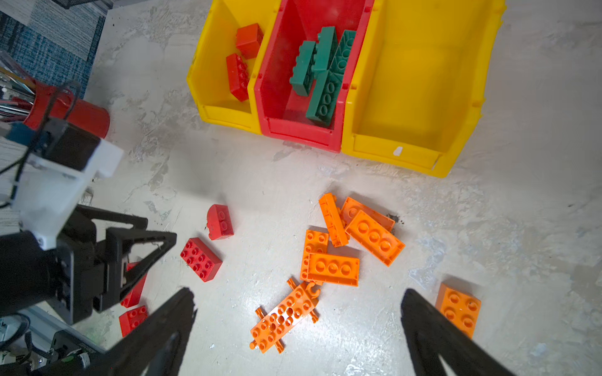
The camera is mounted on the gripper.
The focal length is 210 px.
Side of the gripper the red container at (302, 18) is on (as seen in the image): right
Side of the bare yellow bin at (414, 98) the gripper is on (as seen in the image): left
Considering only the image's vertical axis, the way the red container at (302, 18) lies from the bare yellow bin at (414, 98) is up.
